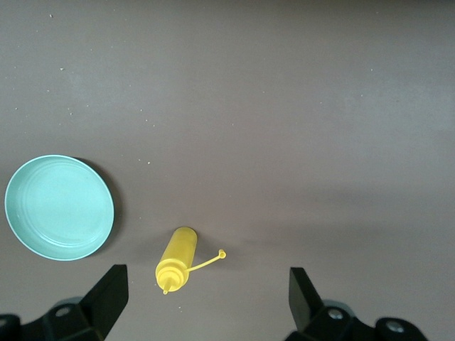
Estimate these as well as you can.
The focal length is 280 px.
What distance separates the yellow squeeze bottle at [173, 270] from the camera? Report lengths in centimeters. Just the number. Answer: 37.6
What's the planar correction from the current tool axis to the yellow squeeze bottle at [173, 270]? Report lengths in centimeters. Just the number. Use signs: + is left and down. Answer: 6.4, 9.9
